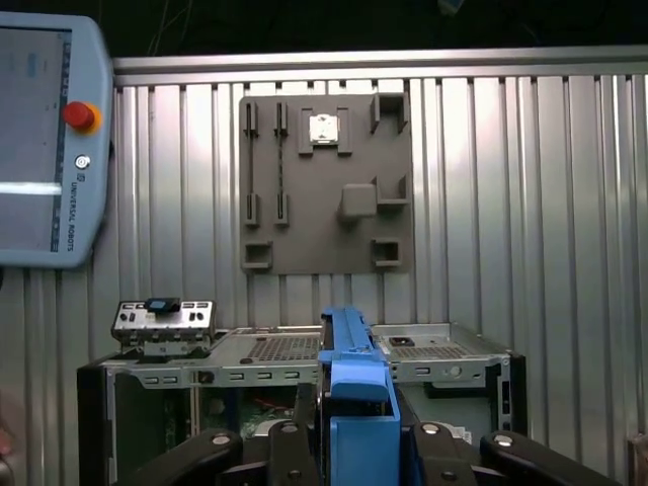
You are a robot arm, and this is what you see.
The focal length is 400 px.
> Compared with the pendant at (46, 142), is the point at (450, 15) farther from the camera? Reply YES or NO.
YES
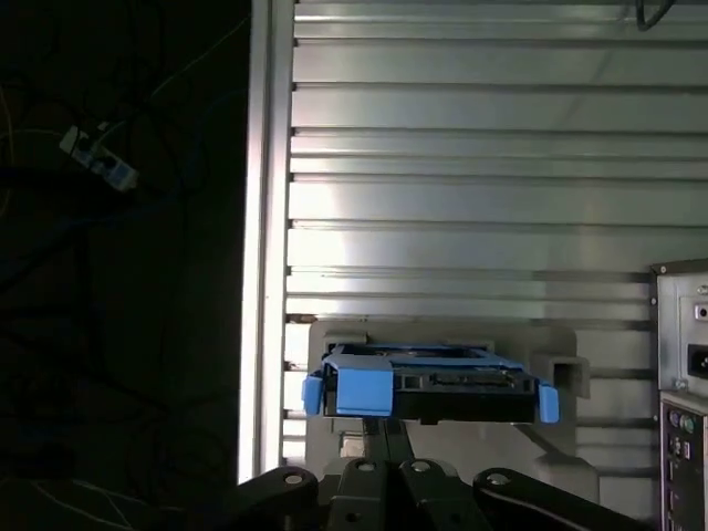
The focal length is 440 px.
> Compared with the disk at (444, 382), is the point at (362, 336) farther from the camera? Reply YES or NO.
YES
